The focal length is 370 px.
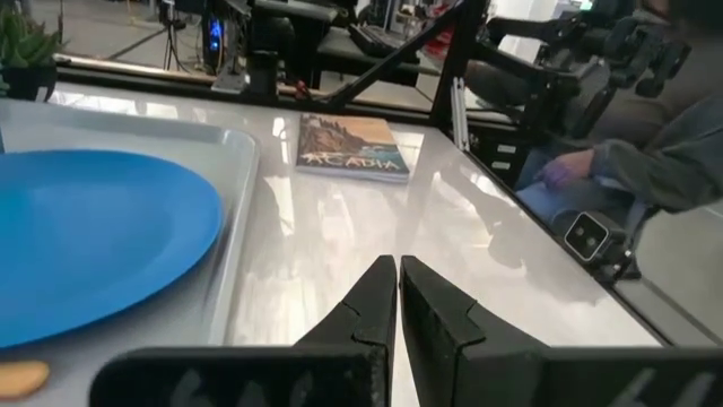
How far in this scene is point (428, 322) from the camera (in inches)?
2.90

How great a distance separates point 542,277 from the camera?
1.328ft

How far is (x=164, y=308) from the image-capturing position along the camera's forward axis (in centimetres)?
27.6

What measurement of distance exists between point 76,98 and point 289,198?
39.1 cm

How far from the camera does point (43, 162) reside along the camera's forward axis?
35.4cm

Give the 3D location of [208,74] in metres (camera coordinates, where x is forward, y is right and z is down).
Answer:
(0.710, -0.305, -0.261)

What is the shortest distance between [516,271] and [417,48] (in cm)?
50.5

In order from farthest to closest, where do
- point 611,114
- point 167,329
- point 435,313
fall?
point 611,114
point 167,329
point 435,313

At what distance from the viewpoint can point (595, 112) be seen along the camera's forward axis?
2.522 feet

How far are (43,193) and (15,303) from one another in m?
0.14

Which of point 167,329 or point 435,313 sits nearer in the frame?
point 435,313

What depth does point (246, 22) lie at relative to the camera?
1.618ft

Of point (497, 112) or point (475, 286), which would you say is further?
point (497, 112)

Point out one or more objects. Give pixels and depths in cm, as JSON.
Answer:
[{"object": "plate", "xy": [92, 242], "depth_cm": 30.7}]

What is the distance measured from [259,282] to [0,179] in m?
0.26

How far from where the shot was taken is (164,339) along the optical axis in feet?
0.84

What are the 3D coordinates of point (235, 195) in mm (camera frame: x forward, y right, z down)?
(412, -145, -14)

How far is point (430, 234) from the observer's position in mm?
433
